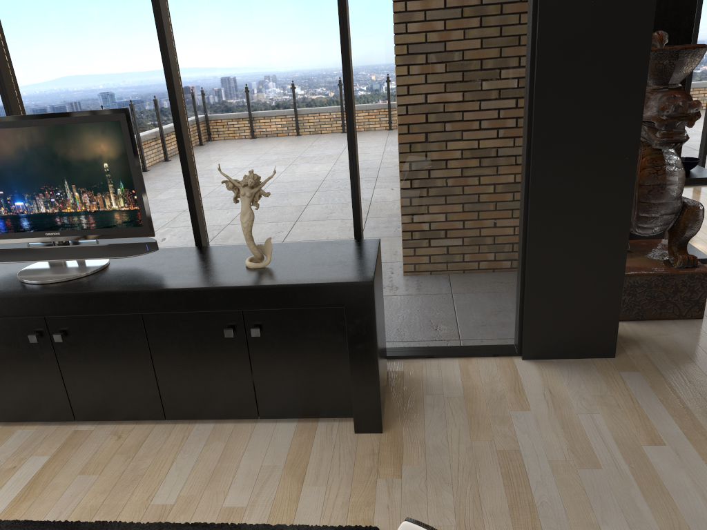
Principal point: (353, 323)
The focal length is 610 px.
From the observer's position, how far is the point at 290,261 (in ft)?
9.16

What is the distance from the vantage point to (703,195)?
20.7 ft

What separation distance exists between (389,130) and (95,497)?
83.8 inches

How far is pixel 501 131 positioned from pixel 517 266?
27.4 inches

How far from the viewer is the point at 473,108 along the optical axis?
292cm

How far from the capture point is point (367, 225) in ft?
10.5

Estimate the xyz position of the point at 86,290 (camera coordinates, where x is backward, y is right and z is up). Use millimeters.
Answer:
(-2627, -1150, 143)

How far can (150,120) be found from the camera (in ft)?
10.1

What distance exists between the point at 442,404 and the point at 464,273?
29.1 inches

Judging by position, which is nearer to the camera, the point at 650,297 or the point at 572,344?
the point at 572,344

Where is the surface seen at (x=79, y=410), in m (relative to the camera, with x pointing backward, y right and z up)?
(-2.98, -1.34, -0.43)

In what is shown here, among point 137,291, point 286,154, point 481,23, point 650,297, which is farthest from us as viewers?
point 650,297

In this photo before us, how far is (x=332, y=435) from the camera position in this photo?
280cm

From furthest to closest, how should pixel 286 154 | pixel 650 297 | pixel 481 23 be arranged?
1. pixel 650 297
2. pixel 286 154
3. pixel 481 23

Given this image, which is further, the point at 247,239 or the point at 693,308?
the point at 693,308

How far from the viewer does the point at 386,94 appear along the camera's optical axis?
292 centimetres

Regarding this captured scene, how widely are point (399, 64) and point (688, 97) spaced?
5.40 ft

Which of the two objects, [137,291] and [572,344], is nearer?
[137,291]

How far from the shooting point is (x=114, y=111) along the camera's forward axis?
2588 mm

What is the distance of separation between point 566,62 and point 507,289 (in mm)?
1136

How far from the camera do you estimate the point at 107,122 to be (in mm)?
2610

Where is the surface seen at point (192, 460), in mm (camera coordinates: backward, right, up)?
(-2690, -712, -606)

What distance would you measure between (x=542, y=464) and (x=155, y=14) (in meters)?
2.64
